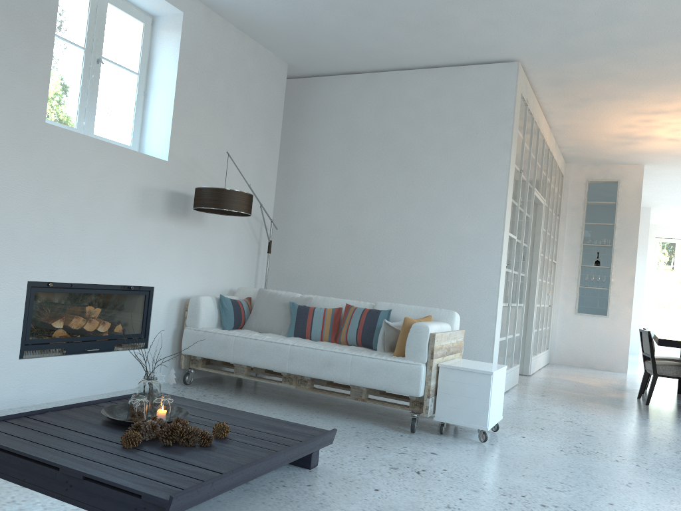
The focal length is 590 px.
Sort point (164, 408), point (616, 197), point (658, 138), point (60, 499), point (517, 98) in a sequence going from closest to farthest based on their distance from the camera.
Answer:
point (60, 499) < point (164, 408) < point (517, 98) < point (658, 138) < point (616, 197)

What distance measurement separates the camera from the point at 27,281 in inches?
148

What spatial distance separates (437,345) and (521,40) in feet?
9.38

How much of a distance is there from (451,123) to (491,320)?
1949mm

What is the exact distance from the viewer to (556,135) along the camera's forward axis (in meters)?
7.97

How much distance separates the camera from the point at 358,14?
4933 millimetres

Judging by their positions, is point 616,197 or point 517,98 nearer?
point 517,98

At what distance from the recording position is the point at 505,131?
5542mm

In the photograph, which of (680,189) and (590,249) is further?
(680,189)

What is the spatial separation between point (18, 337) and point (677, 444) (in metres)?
4.77

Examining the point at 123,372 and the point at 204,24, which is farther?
the point at 204,24

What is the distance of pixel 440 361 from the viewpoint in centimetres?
419

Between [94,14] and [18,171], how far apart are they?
1.52 m

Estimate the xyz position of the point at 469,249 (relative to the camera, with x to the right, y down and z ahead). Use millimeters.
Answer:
(1226, -125, 5620)

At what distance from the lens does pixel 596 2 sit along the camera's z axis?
4.37m

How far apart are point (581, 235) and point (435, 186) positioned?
15.4 feet

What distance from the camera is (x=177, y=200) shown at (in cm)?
491

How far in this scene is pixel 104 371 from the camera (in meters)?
4.36

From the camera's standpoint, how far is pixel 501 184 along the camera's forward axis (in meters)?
5.53

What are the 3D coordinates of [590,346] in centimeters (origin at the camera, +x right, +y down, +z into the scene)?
(394, 132, 928)

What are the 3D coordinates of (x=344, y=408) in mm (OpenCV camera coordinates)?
(34, 1148, 4641)

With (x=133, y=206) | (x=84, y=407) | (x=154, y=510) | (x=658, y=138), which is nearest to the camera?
(x=154, y=510)

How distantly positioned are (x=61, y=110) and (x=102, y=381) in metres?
1.99
